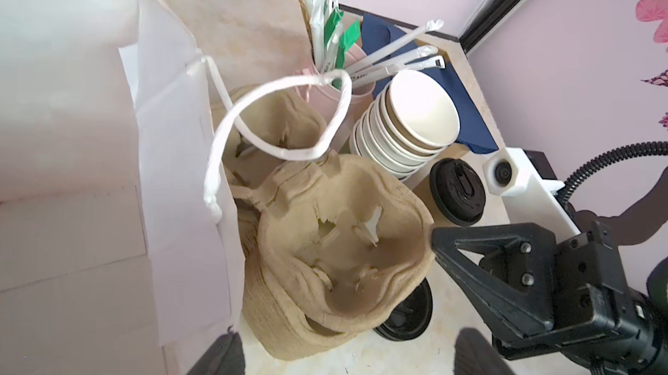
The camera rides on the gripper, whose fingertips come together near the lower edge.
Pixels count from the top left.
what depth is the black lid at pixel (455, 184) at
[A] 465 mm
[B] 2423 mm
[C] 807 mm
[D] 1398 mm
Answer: [A] 465 mm
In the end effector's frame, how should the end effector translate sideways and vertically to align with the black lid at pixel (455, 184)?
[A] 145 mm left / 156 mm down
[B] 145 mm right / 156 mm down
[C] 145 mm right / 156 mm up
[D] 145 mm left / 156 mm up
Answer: [B] 145 mm right / 156 mm down
